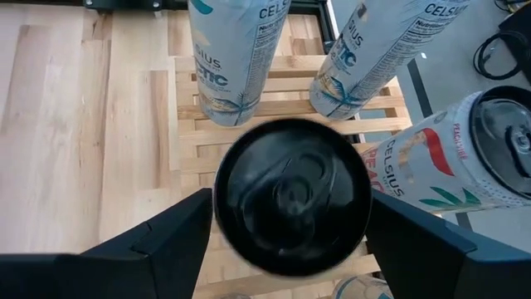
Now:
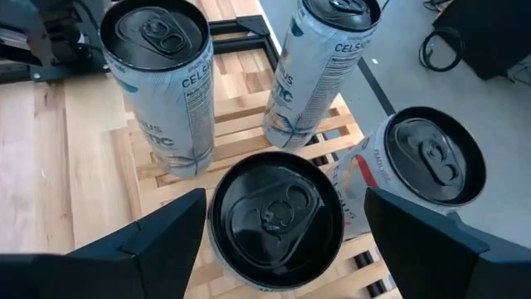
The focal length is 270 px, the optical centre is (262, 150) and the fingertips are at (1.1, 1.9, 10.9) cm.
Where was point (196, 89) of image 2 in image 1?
[270, 24]
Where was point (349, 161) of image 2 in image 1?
[413, 134]
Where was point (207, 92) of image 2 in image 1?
[277, 32]
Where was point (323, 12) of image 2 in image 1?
out of view
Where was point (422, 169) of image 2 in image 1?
[506, 155]
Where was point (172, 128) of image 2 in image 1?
[231, 65]
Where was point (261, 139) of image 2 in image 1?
[305, 104]
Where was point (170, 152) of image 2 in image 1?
[219, 94]
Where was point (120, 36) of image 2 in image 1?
out of view
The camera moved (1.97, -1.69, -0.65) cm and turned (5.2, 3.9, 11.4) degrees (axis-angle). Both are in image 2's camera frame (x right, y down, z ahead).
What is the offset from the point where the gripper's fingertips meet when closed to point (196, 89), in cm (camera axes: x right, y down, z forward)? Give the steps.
Match in image 1: (270, 24)
Lens distortion: small
Corrected for the turn = (270, 24) rotated by (-5.2, -3.9, -11.4) degrees = (230, 55)
Shift in x = 230 - 196 = 34 px
Pixels from centre = 230 - 262 = -32 px
Depth = (focal length · move right - pixels from centre · move ahead) / shift = (270 · 1.97 - (-32) · (-0.65)) / 34 = (531.9 - 20.8) / 34 = 511.1 / 34 = 15.0 cm
Right of the camera = (x - centre x) · depth / focal length = (196 - 262) · 15.0 / 270 = -3.7 cm
Down from the camera = (y - centre y) · depth / focal length = (89 - 150) · 15.0 / 270 = -3.4 cm
Offset = (right, down, depth) - fingertips = (-3.7, -3.4, 15.0) - (1.1, 1.9, 10.9) = (-4.8, -5.3, 4.1) cm
Is that point where the fingertips would close? no
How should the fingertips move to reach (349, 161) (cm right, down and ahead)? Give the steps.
Match in image 1: (413, 134)
Lens distortion: small
Corrected for the turn = (413, 134) rotated by (-5.2, -3.9, -11.4) degrees = (386, 132)
Shift in x = 386 - 349 = 37 px
Pixels from centre = 386 - 262 = 124 px
Depth = (focal length · move right - pixels from centre · move ahead) / shift = (270 · 1.97 - 124 · (-0.65)) / 37 = (531.9 - (-80.6)) / 37 = 612.5 / 37 = 16.6 cm
Right of the camera = (x - centre x) · depth / focal length = (349 - 262) · 16.6 / 270 = 5.3 cm
Down from the camera = (y - centre y) · depth / focal length = (161 - 150) · 16.6 / 270 = 0.7 cm
Offset = (right, down, depth) - fingertips = (5.3, 0.7, 16.6) - (1.1, 1.9, 10.9) = (4.2, -1.2, 5.7) cm
Is that point where the fingertips would close? no
